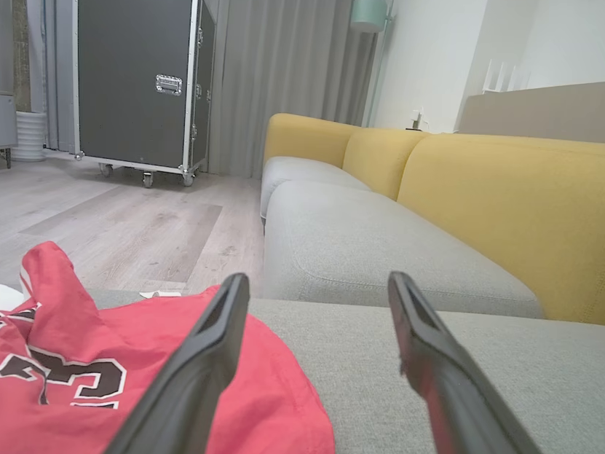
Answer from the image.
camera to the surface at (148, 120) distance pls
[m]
around 2.40 meters

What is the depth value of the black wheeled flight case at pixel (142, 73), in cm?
around 232 centimeters

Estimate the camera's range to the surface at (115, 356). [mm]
around 271 millimeters

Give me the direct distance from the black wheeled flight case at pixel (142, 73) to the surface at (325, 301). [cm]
around 225 centimeters

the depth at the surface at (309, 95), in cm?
around 352 centimeters

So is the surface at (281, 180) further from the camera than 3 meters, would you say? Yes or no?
no

